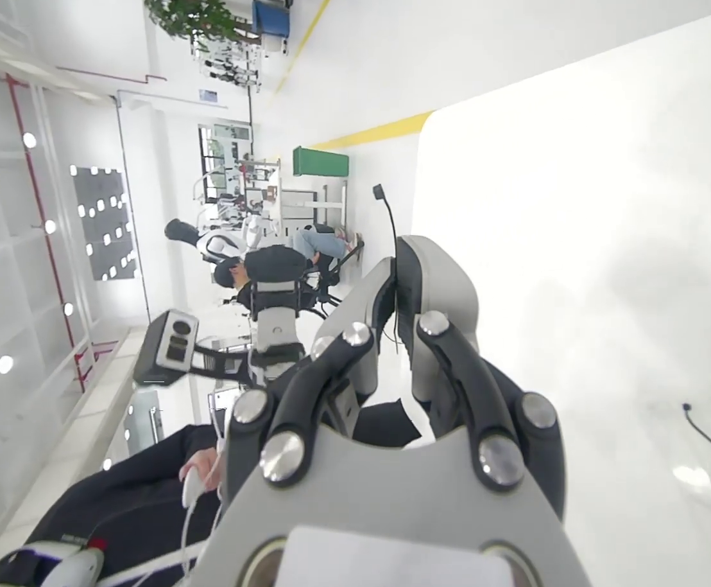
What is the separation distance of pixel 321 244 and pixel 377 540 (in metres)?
2.447

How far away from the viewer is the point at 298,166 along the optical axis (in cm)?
234.6

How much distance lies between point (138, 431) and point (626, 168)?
7109 mm

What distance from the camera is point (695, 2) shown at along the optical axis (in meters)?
0.480

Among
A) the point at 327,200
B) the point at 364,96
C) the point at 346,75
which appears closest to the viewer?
the point at 364,96

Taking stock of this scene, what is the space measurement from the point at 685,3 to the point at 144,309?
756.6 cm

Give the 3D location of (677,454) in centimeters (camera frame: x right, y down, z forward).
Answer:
(25.2, 12.5, 20.9)

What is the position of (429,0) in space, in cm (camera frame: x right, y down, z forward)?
(39.7, -159.0, 131.0)

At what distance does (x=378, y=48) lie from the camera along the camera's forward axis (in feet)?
6.049

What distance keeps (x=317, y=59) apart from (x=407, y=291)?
3.981 meters

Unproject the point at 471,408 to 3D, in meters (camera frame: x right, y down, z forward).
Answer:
(0.027, 0.026, 0.066)

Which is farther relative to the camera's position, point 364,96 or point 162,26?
point 162,26

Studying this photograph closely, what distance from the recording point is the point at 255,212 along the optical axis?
283.1 cm

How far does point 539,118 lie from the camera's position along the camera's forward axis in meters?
0.261

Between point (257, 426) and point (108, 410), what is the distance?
22.214 feet

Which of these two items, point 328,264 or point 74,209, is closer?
point 328,264

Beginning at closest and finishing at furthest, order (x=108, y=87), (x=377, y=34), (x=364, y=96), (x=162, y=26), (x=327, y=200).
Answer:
(x=377, y=34) < (x=364, y=96) < (x=327, y=200) < (x=162, y=26) < (x=108, y=87)

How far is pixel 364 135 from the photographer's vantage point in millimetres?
2160

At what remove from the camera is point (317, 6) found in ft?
9.332

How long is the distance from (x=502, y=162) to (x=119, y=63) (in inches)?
274.64

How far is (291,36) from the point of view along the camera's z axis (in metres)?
3.873

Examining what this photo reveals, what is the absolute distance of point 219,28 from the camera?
3.930m

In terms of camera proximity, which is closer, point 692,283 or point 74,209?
point 692,283
